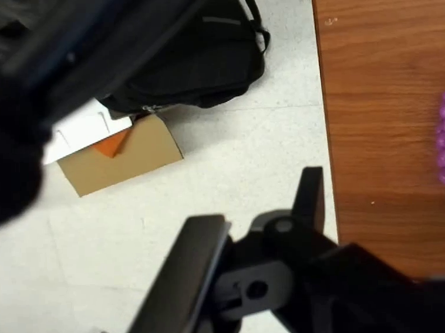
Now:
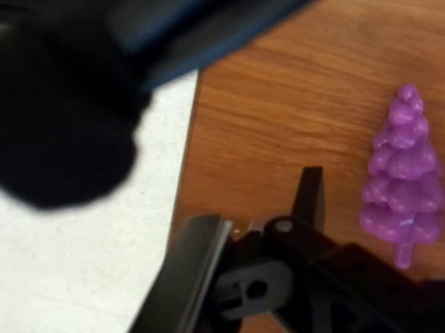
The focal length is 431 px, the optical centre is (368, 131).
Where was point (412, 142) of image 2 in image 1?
out of view
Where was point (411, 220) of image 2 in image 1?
out of view
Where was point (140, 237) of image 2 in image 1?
hidden
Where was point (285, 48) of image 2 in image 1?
[369, 89]
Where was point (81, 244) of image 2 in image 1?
hidden
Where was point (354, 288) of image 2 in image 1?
on the gripper
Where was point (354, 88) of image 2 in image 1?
[416, 101]
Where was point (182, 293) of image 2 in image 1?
on the gripper
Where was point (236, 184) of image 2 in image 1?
[364, 176]
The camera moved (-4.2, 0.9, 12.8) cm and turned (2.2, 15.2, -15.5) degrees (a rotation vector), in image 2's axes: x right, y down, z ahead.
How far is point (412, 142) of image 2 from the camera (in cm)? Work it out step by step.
Same point in image 1: out of view, so can't triangulate
Estimated depth: about 18.5 cm
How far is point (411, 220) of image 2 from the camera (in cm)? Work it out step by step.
Same point in image 1: out of view, so can't triangulate
Estimated depth: about 18.2 cm
